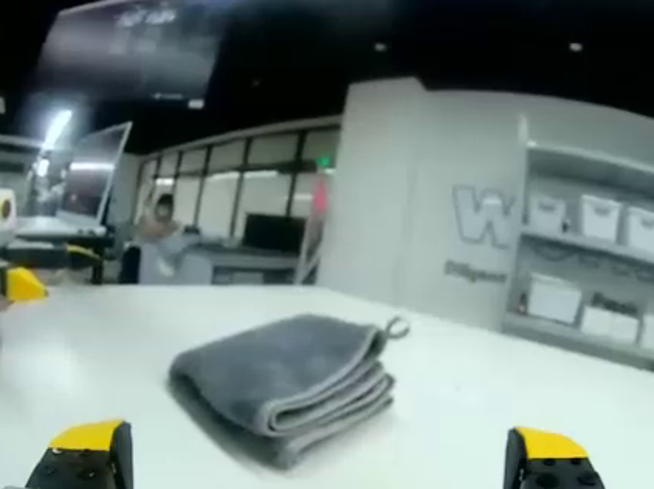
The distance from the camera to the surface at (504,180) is 240 cm.
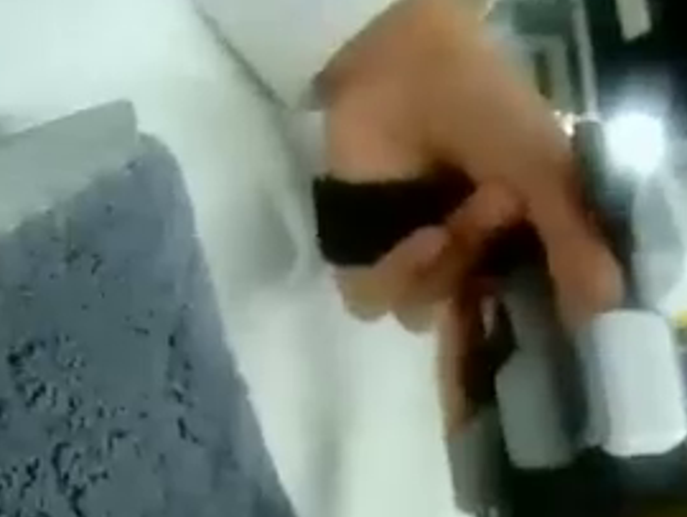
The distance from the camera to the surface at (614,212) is 14 cm.
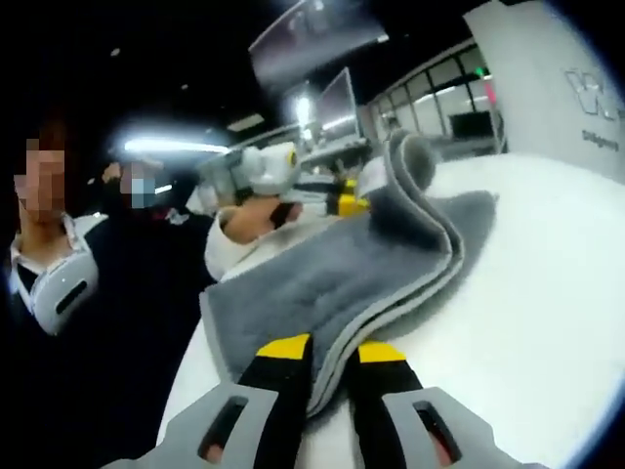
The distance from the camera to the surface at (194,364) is 14 cm.
